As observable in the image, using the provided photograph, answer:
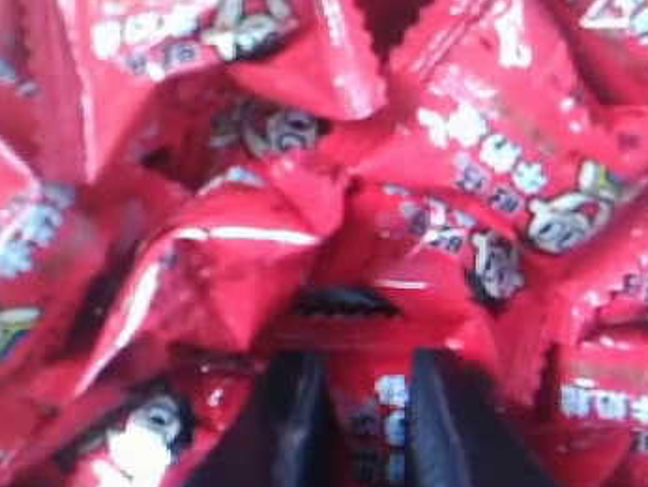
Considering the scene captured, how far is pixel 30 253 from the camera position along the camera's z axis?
11.0 centimetres

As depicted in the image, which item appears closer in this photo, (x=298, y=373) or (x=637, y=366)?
(x=298, y=373)

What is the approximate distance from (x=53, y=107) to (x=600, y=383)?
83mm

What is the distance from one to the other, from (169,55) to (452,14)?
3.3 centimetres

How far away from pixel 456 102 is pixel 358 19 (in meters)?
0.01

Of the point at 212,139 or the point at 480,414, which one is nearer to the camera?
the point at 480,414

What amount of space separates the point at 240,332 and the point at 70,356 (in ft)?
0.08

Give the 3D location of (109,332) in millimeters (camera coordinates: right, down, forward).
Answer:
(-25, 10, 110)

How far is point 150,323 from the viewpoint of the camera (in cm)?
10.6

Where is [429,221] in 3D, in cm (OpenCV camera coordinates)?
(1.3, -0.3, 11.3)

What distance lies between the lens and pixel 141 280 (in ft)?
0.35

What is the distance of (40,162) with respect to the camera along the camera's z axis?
111 millimetres

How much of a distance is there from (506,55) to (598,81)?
0.060 feet

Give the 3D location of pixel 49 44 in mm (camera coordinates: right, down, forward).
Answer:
(-33, -24, 113)

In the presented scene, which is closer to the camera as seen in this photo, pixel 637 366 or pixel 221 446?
pixel 221 446

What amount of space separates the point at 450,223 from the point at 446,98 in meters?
0.02

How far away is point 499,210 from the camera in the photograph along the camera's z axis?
11.3cm

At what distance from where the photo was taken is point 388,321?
114 millimetres

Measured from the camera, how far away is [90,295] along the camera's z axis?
0.12 m

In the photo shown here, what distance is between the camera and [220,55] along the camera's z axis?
106 mm

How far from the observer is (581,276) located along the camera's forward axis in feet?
0.41
